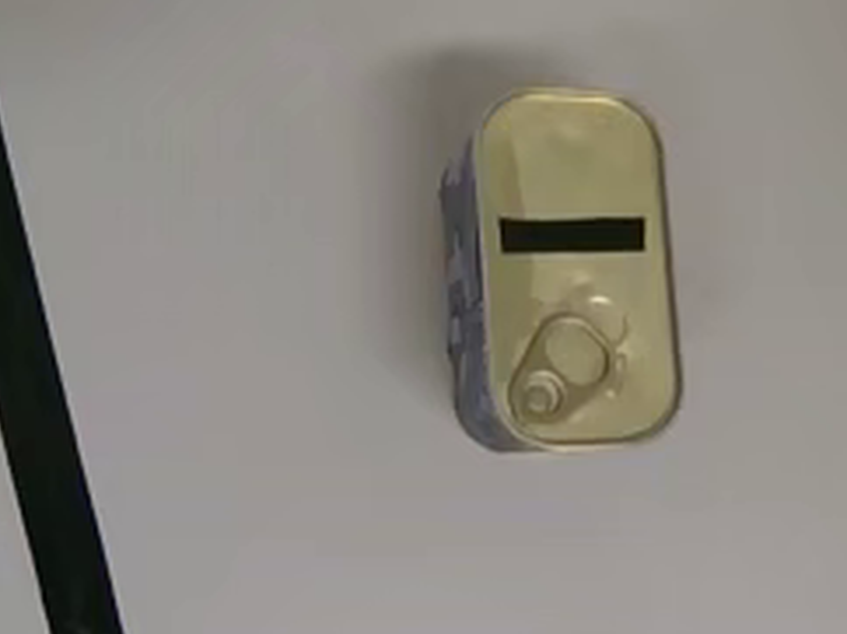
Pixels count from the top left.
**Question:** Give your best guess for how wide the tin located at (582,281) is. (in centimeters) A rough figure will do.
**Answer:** 6 cm wide.

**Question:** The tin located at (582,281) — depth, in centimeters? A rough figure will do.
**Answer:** It's roughly 38 cm from the lens.

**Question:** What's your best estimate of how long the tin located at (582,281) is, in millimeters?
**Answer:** Looks like 100 mm.

